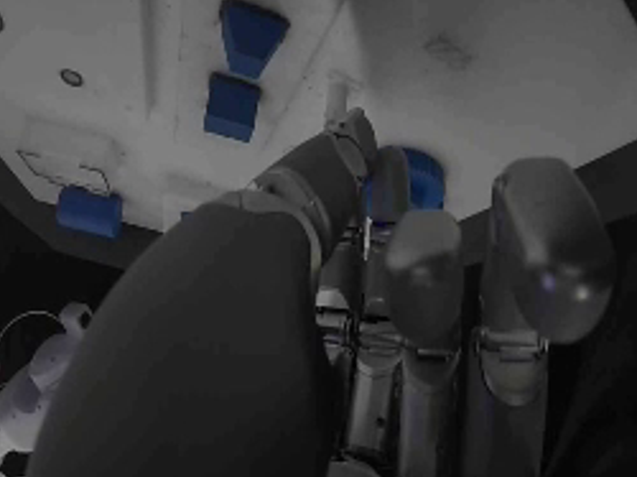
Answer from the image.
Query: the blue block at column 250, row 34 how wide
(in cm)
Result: Somewhere near 1.8 cm.
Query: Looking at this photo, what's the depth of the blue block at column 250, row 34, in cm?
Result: 10.4 cm.
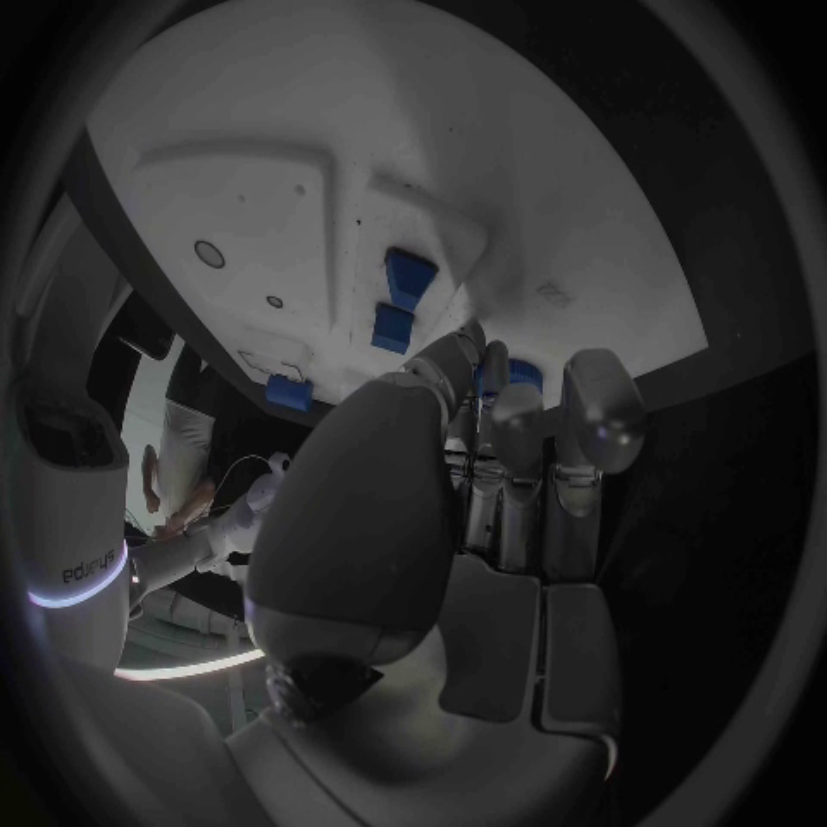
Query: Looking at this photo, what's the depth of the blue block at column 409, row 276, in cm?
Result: 9.3 cm.
